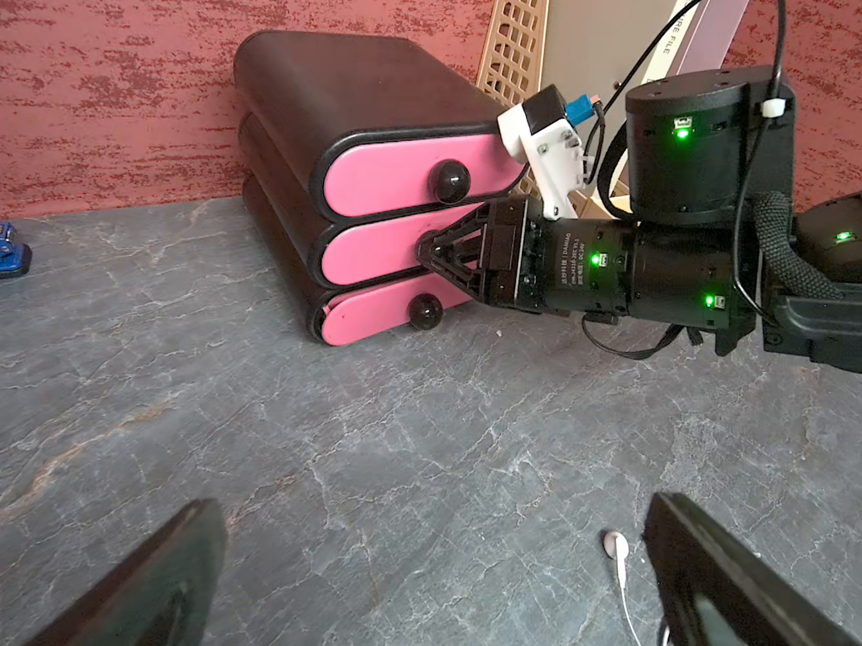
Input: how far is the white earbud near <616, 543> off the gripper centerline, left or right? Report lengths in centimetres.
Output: 12.3 right
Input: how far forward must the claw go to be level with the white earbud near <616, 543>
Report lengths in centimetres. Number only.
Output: 12.8
